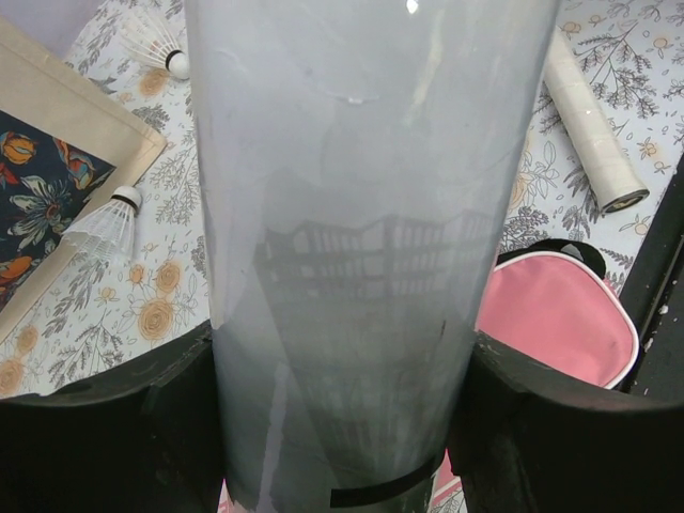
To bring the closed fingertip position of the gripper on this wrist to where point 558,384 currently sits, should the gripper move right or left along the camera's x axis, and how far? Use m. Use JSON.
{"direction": "right", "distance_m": 0.044}

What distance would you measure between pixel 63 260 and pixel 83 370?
125 mm

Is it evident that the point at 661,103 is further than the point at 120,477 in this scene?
Yes

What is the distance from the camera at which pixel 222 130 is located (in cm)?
6.4

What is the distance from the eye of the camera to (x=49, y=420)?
0.170ft

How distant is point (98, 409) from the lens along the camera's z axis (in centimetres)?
6.2

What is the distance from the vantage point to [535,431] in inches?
2.81

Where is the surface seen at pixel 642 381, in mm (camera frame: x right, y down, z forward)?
(194, 78, 267)

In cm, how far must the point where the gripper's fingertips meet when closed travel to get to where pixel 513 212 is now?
22.8

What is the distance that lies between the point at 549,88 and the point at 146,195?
0.397 metres

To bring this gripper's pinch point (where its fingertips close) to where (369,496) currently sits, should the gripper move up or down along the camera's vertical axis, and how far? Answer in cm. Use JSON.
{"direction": "down", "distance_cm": 3.2}

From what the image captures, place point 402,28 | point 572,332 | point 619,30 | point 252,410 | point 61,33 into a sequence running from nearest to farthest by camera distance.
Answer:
point 402,28, point 252,410, point 572,332, point 619,30, point 61,33

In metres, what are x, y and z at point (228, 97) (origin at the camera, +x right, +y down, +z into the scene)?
(-0.017, -0.024, 0.062)

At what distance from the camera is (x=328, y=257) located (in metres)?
0.067

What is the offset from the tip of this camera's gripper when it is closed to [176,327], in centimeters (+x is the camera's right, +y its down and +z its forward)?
(-15.1, 4.3, 23.3)

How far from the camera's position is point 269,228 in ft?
0.218

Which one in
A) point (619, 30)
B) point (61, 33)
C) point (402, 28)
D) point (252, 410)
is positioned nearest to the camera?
point (402, 28)

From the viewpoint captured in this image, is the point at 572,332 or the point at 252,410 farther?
the point at 572,332

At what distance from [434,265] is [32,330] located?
503mm

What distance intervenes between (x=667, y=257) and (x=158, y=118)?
49.9 cm

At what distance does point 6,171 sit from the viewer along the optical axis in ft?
1.080

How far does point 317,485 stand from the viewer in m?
0.087

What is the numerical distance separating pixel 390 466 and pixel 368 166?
2.52 inches

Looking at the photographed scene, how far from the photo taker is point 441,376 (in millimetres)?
86

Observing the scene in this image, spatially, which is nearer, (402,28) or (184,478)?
(402,28)

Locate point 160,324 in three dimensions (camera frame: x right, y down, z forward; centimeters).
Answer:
(-17.1, 6.0, 38.9)

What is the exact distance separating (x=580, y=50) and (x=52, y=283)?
0.559m
